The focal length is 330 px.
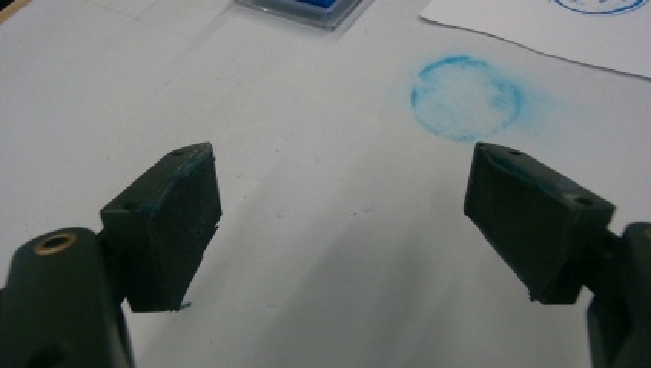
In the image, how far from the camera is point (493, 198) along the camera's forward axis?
0.087m

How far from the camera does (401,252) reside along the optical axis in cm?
12.1

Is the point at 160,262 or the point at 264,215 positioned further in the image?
the point at 264,215

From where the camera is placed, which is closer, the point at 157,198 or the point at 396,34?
the point at 157,198

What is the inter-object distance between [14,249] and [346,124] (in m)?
0.175

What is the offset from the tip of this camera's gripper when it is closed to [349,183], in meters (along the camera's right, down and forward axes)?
(0.005, 0.004, 0.032)

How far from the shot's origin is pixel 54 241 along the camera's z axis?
6.7 centimetres

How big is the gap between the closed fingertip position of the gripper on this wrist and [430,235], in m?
0.044

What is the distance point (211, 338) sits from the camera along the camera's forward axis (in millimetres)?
122

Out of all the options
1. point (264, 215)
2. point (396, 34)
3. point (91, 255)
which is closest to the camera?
point (91, 255)

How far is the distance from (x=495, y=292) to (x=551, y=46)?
0.381 ft

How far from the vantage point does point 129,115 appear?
0.641 feet

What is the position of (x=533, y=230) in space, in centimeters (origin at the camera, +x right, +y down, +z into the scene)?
(4.7, 1.1, 7.5)

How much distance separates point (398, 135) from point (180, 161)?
92 millimetres

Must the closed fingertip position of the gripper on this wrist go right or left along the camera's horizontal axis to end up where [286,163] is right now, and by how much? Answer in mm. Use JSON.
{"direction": "left", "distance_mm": 23}

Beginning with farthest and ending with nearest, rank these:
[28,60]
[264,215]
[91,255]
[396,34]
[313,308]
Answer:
[28,60]
[396,34]
[264,215]
[313,308]
[91,255]

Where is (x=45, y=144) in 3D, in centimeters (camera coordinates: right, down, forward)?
(-17.0, -2.4, 20.0)

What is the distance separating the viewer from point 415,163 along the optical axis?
0.137 m

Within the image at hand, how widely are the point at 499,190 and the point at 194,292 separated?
0.379ft

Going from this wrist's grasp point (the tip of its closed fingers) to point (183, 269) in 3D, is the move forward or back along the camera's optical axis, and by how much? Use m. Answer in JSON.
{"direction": "back", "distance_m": 0.027}

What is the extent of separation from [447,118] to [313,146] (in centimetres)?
6.0

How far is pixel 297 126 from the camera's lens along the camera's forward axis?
16.2 centimetres

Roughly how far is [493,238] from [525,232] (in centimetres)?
1.2

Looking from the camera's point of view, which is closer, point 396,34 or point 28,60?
point 396,34

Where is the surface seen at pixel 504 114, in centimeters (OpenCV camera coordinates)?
(7.5, -2.9, 13.9)

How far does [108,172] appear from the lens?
0.578 feet

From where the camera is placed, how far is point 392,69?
165mm
